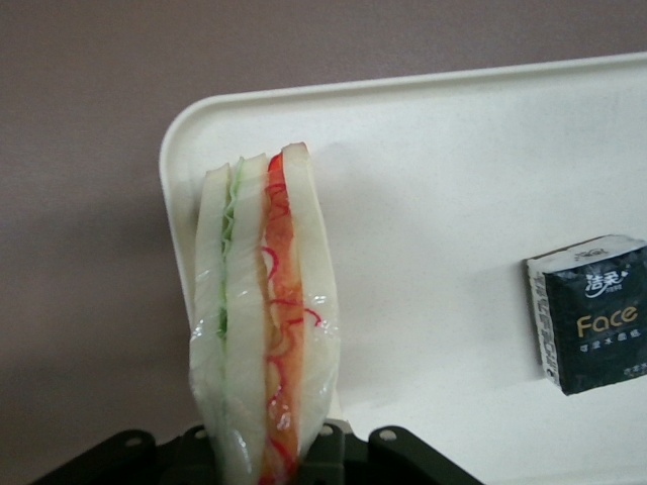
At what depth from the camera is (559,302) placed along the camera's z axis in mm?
195

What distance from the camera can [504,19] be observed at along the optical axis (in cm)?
19.6

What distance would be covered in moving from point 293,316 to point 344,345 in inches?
4.51

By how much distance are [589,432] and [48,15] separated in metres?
0.378

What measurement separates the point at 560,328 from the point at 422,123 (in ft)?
0.414

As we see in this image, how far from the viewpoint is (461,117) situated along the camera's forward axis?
0.664 feet

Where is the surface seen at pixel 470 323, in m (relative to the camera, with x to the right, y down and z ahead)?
(0.083, 0.044, 0.225)

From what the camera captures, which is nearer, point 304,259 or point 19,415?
point 304,259

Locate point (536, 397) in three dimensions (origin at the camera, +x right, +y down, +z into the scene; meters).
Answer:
(0.127, 0.091, 0.236)

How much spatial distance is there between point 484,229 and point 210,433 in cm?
17.0

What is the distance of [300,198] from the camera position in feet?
0.461

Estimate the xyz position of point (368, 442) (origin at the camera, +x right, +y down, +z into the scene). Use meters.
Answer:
(0.012, 0.055, 0.111)

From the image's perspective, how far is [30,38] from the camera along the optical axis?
0.190 meters

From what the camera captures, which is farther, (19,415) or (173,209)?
(19,415)

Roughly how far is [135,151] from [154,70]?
4.1 cm

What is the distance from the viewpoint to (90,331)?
221mm

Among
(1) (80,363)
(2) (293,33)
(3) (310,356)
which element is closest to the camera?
(3) (310,356)

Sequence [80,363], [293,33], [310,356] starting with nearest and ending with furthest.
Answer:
1. [310,356]
2. [293,33]
3. [80,363]

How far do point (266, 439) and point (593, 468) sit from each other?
251 mm

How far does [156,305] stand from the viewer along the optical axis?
0.219m

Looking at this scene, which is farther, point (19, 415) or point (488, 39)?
point (19, 415)

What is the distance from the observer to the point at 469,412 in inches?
9.29

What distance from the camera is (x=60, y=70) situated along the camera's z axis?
0.193 metres
